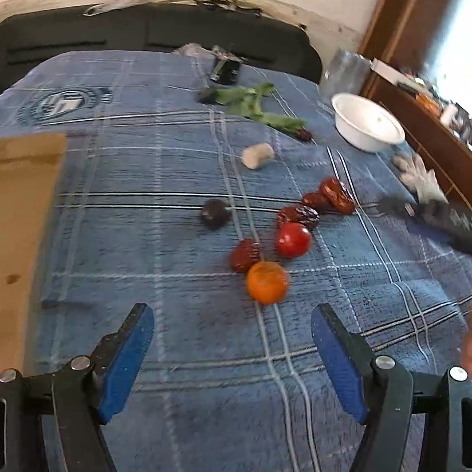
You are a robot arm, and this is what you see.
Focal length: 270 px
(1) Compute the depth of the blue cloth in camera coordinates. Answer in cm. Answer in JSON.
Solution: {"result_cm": 13.6}
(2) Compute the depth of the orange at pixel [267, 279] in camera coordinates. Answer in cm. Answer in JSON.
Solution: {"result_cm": 18.6}
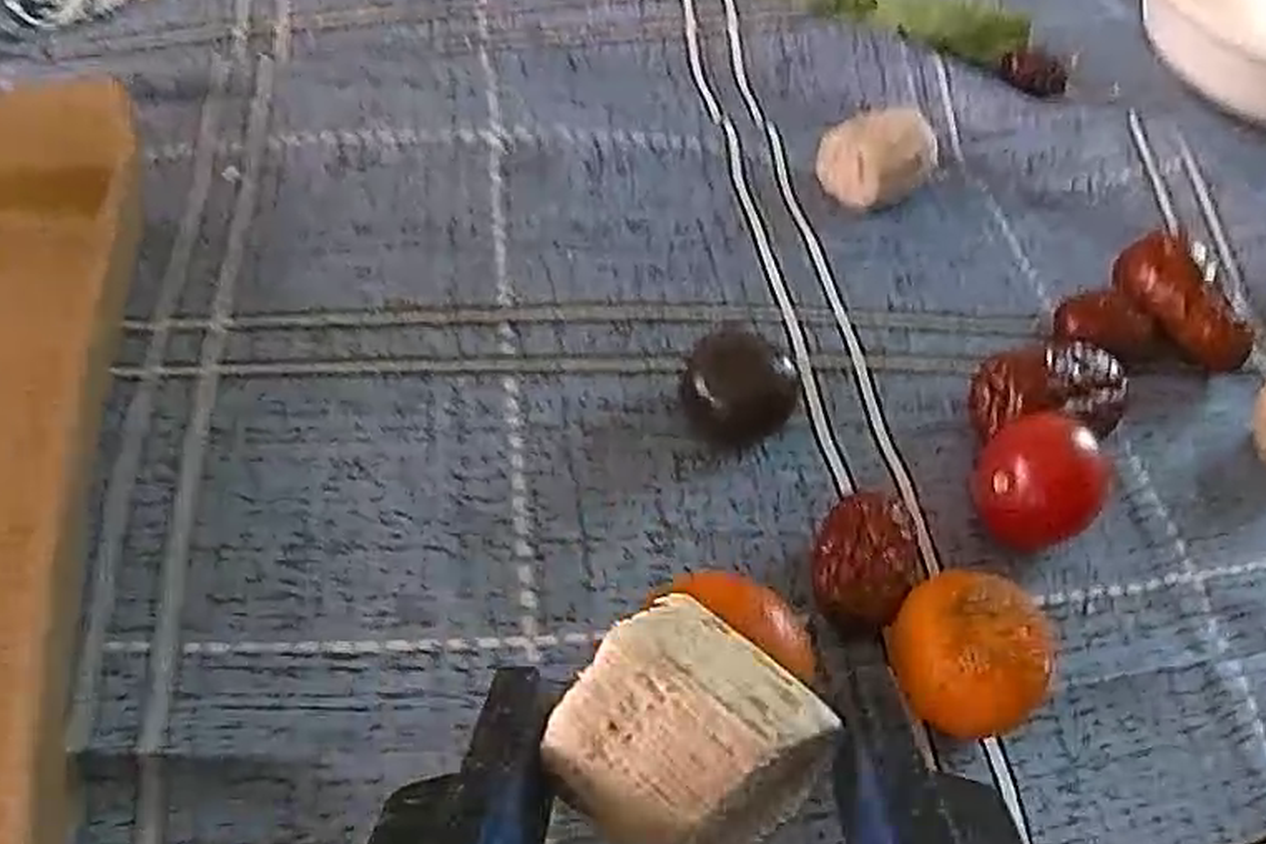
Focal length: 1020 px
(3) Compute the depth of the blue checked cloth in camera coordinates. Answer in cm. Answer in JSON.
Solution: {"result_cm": 27.5}
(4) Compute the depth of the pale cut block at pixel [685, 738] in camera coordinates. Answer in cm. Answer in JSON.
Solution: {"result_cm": 9.9}
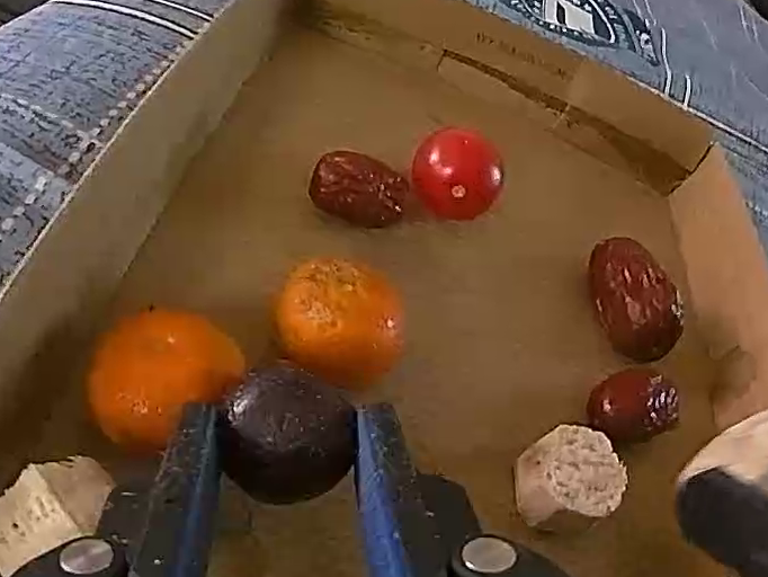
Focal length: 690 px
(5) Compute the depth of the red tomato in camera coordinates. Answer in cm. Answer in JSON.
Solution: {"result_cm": 20.5}
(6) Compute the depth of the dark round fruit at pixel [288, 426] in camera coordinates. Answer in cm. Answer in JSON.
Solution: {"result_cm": 11.3}
